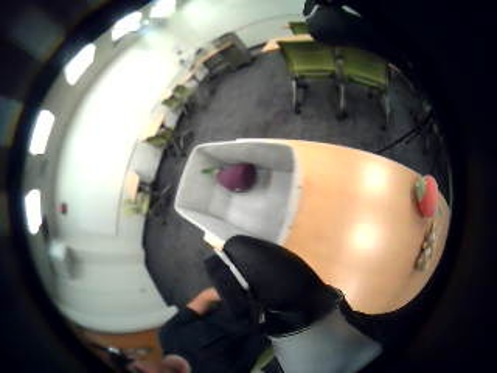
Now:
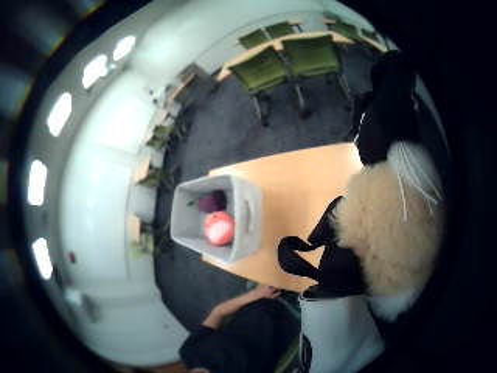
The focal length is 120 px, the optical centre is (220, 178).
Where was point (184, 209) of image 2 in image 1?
[195, 175]
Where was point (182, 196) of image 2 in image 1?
[199, 160]
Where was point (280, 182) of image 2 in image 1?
[327, 176]
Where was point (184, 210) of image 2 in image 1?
[195, 177]
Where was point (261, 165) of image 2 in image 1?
[309, 150]
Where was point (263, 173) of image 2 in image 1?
[309, 159]
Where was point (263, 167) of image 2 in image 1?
[310, 152]
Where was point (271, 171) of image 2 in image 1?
[319, 160]
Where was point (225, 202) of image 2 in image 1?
[253, 181]
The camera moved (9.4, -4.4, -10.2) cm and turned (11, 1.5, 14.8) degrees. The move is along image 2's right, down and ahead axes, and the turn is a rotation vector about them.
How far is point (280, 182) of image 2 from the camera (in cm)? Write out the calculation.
Same point in image 1: (327, 176)
Lens distortion: too large to triangulate
Depth ≈ 39.2 cm
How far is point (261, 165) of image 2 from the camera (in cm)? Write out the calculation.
Same point in image 1: (309, 150)
Lens distortion: too large to triangulate
Depth ≈ 46.0 cm
